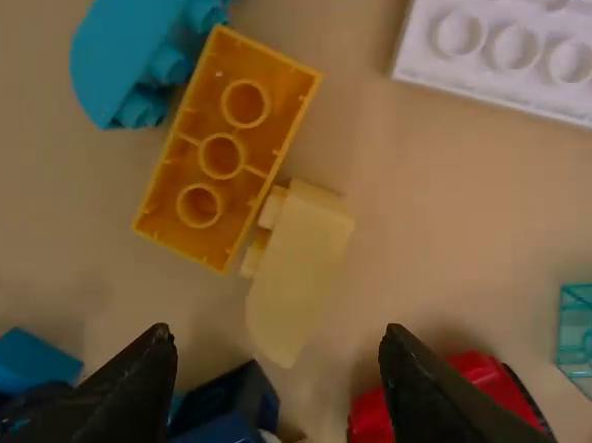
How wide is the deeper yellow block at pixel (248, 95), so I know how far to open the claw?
Roughly 3.2 centimeters.
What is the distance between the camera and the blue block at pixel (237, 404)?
Estimated at 12.9 centimeters.
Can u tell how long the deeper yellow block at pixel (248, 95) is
6.4 centimeters or so.
